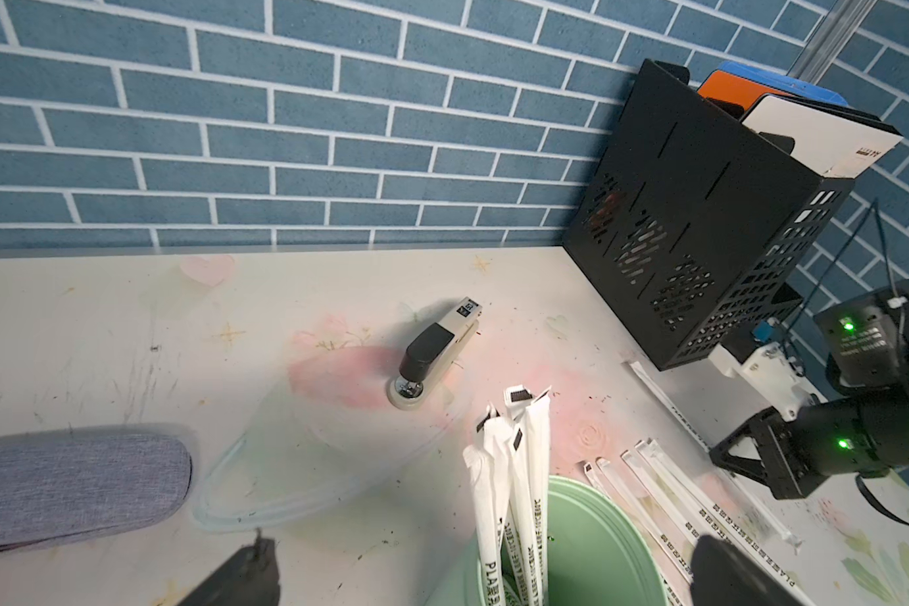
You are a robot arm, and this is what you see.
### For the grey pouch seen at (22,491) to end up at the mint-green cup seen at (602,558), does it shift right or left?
Right.

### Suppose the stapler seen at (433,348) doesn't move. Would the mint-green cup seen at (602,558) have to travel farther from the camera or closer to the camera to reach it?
Farther.

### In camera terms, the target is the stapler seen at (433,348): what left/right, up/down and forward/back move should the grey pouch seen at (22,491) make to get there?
24.2 cm right; 6.7 cm up; 14.8 cm forward.

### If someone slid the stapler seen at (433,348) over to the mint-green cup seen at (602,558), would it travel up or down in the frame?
Down.

